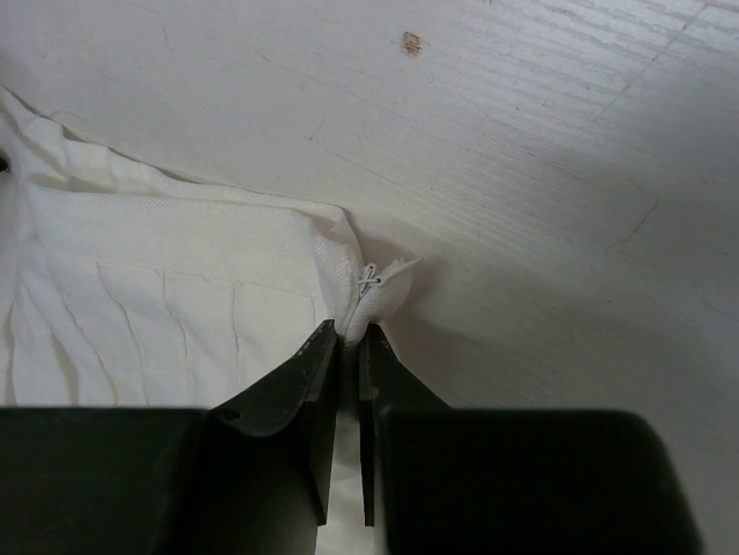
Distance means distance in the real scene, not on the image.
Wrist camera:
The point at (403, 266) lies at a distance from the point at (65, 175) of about 7.8in.
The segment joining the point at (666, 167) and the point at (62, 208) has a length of 10.3in.
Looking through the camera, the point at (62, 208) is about 9.2in away.
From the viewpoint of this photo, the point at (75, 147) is 8.7in away.
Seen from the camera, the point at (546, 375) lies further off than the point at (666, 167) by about 1.3in.
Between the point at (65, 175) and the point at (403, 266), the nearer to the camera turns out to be the point at (403, 266).
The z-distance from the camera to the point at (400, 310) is 6.0in.
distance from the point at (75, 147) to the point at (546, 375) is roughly 9.3in
